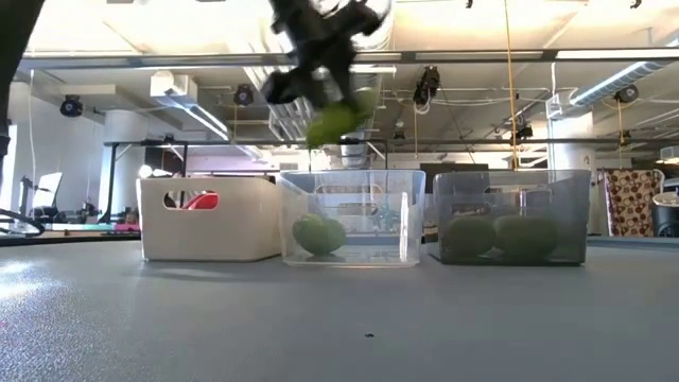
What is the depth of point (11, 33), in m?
0.393
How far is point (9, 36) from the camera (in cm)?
39.2
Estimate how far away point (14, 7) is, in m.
0.389
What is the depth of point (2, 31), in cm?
38.3
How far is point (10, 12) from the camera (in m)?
0.385
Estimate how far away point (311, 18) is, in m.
0.428
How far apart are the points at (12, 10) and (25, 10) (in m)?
0.019
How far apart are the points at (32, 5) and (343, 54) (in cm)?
37.3
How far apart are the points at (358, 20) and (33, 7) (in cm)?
38.8
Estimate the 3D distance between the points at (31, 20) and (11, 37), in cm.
3.5
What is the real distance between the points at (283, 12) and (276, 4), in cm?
1.5
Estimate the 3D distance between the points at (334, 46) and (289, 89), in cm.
8.2
